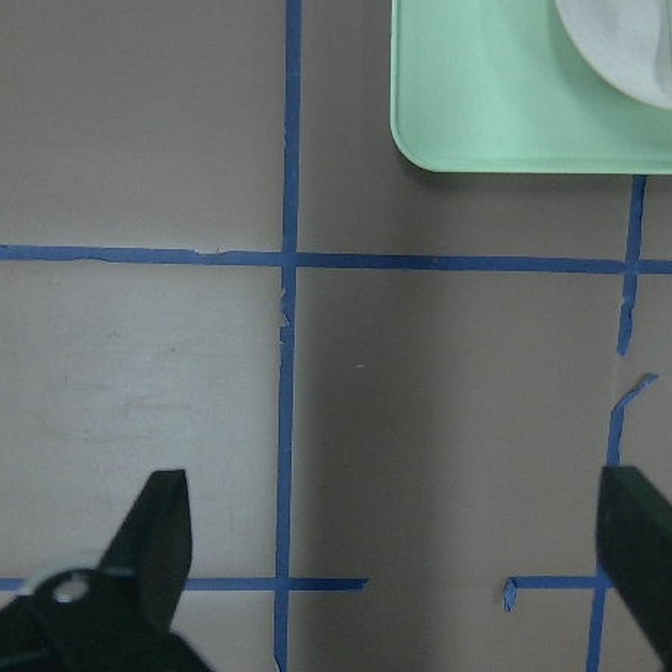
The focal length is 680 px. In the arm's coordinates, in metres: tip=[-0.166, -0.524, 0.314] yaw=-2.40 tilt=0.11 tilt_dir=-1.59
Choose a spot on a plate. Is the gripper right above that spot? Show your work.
Plate: at (614, 18)
Where the gripper would land: (335, 321)
Error right in the picture: about 0.182 m
Error up in the picture: about 0.194 m
Picture right, in the arm's axes = (cos(yaw), sin(yaw)) = (cos(-2.40), sin(-2.40)) = (-0.737, -0.675)
Picture up, in the arm's axes = (-sin(yaw), cos(yaw)) = (0.675, -0.737)
Move = error right * picture right + error up * picture up = 0.182 * (-0.737, -0.675) + 0.194 * (0.675, -0.737) = (-0.003, -0.266) m
Target = tip + move = (-0.166, -0.524) + (-0.003, -0.266) = (-0.169, -0.790) m
Length of the move = sqrt((-0.003)^2 + (-0.266)^2) = 0.266 m
Lined up (within 0.02 m)? 0.266 >= 0.02, so no
